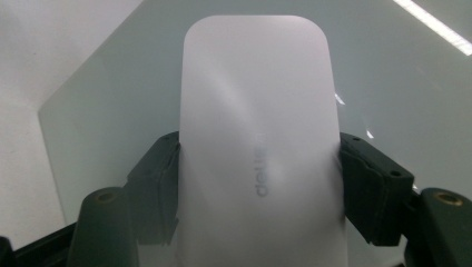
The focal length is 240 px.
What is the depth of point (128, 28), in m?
0.176
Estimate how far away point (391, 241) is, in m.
0.071
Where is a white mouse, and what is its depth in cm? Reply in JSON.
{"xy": [261, 213], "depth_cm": 8.1}
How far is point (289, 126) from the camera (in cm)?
8.8
